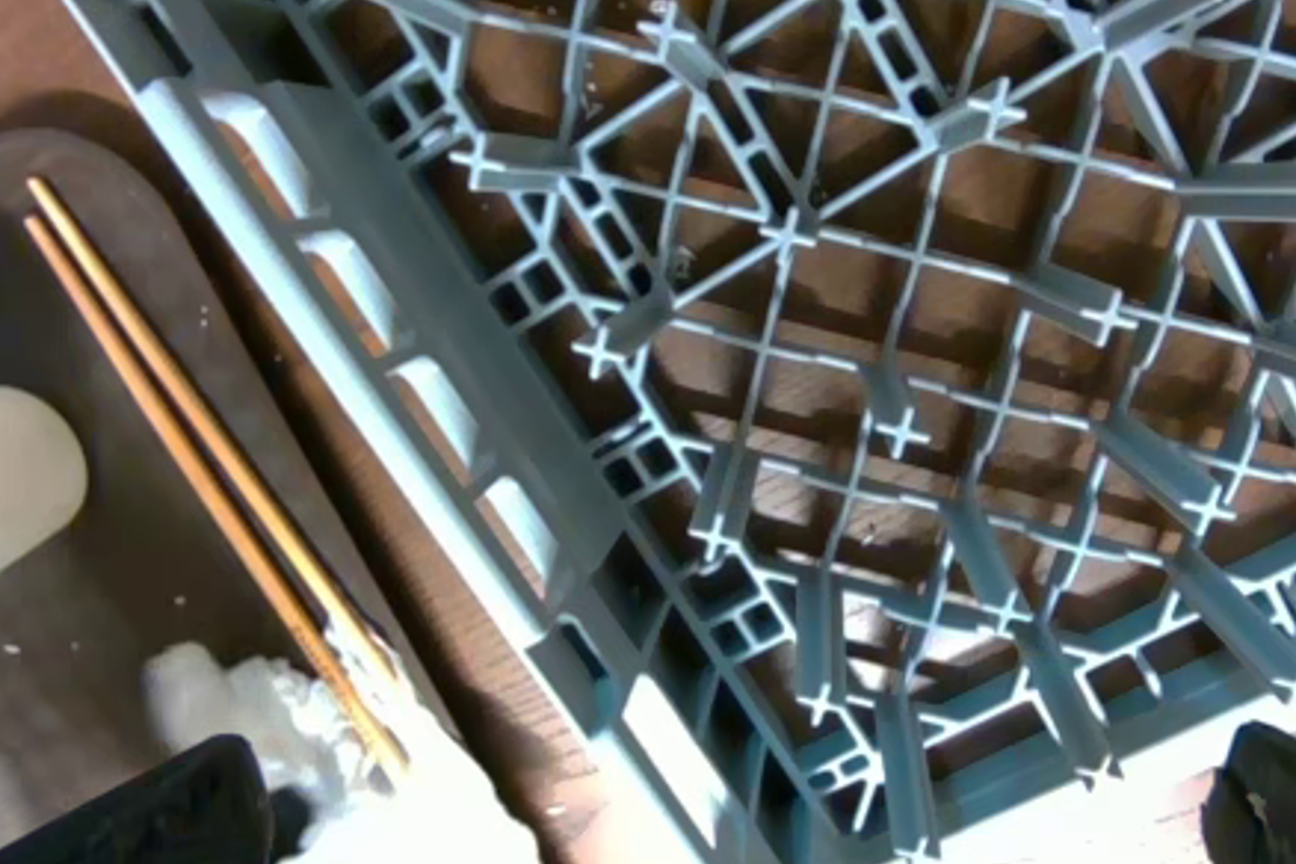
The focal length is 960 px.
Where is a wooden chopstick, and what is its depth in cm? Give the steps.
Location: (143, 335)
Edges: (30, 179), (390, 682)
Span in the image = sqrt((390 - 30)^2 + (682 - 179)^2) = 619 px
Physical span ≈ 21.2 cm
Distance = focal length * physical span / span in the image = 960 * 21.2 / 619 = 32.9 cm
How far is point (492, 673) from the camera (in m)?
0.363
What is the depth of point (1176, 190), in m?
0.280
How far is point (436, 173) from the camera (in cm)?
30.6
